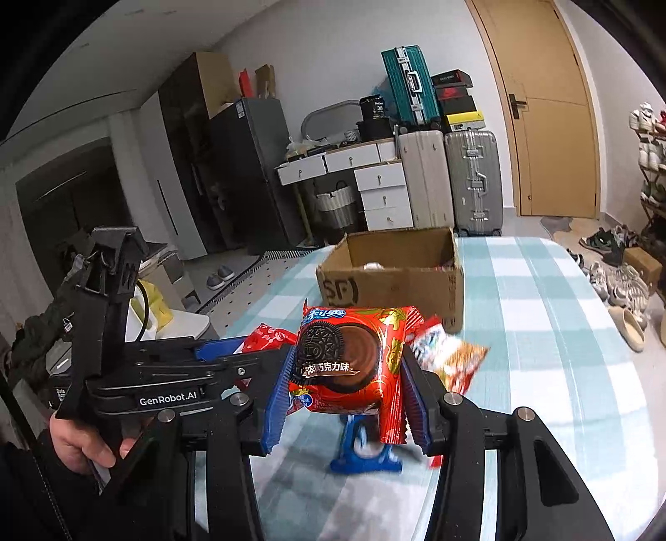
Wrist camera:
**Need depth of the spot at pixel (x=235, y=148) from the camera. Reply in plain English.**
In camera coordinates, the spot at pixel (x=235, y=148) has a depth of 6.8 ft.

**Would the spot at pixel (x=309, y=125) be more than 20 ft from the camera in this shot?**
No

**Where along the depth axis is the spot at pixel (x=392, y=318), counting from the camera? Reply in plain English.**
The spot at pixel (x=392, y=318) has a depth from the camera of 0.4 ft.

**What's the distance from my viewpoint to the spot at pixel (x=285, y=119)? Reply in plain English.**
Looking through the camera, the spot at pixel (x=285, y=119) is about 7.3 ft away.

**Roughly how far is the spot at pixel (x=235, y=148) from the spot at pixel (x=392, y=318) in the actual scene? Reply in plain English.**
From the spot at pixel (x=235, y=148) to the spot at pixel (x=392, y=318) it is 8.5 ft.

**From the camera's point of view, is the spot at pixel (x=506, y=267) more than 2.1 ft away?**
No

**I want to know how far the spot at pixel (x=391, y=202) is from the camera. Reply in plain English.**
The spot at pixel (x=391, y=202) is at a depth of 6.4 ft.

